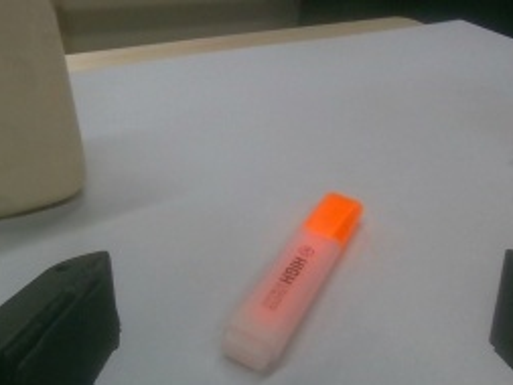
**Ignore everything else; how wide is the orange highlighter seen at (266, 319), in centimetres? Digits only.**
2.4

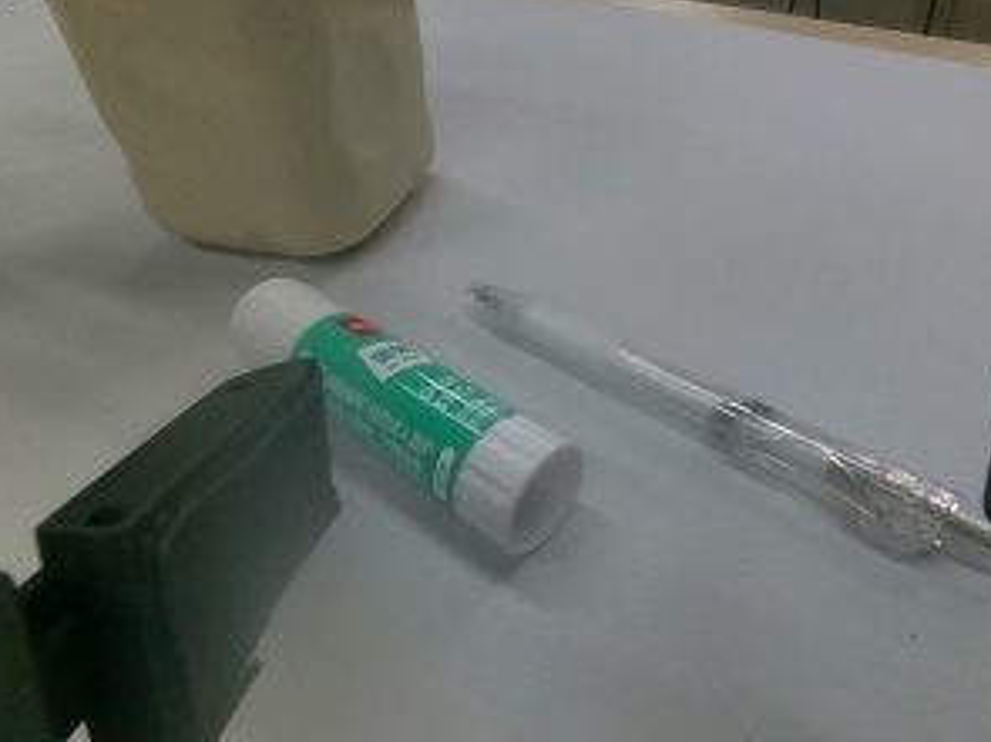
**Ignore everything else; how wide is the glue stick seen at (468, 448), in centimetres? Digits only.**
2.2

